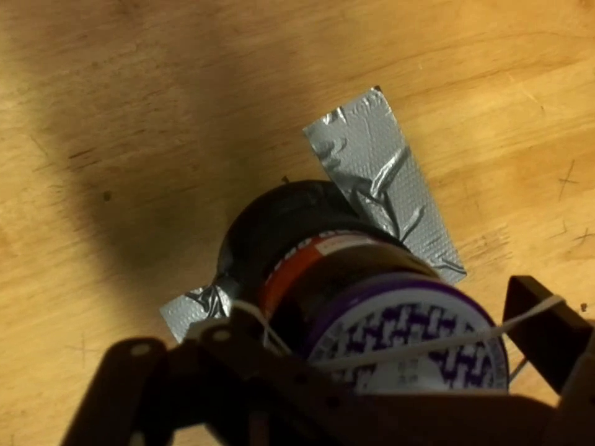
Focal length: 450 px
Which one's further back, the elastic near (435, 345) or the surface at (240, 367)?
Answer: The elastic near (435, 345), I'd say.
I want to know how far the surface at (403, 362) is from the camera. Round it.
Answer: About 13 centimeters.
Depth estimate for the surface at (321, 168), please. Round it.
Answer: I'd say 25 centimeters.
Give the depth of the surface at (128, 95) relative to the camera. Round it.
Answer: Approximately 22 centimeters.
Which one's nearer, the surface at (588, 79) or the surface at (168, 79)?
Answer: Going with the surface at (168, 79).
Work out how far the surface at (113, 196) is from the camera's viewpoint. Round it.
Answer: It's about 23 centimeters away.
